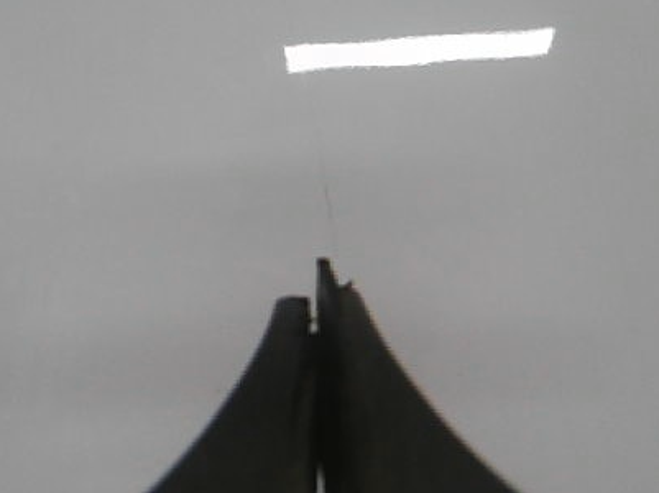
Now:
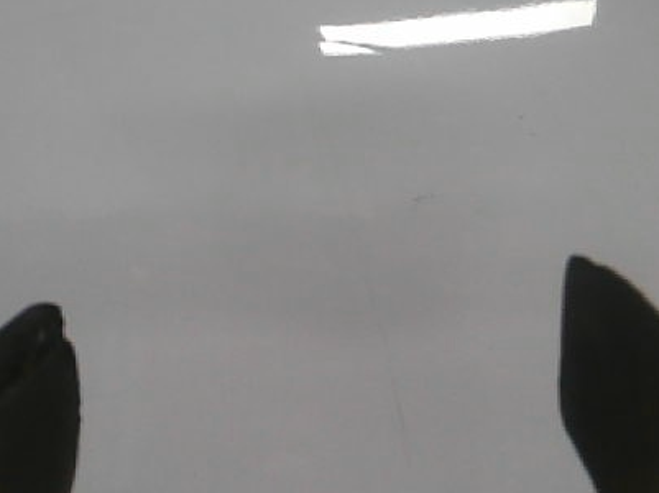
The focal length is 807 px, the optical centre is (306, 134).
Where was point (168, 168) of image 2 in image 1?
out of view
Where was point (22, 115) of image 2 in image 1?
out of view
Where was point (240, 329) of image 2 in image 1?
[151, 102]
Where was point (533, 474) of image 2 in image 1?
[475, 262]
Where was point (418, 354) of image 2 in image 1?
[350, 127]
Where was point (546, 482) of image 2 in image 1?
[490, 271]
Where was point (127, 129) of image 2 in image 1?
out of view
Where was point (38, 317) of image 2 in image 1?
on the gripper
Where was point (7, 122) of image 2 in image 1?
out of view
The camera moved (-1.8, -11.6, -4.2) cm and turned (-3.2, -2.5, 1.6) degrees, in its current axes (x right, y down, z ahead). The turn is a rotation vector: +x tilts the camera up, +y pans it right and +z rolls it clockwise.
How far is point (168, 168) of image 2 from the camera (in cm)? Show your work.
Match in image 1: out of view, so can't triangulate
Depth by eye ≈ 35.9 cm
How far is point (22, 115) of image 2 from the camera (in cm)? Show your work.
Match in image 1: out of view, so can't triangulate
Depth by eye ≈ 36.6 cm
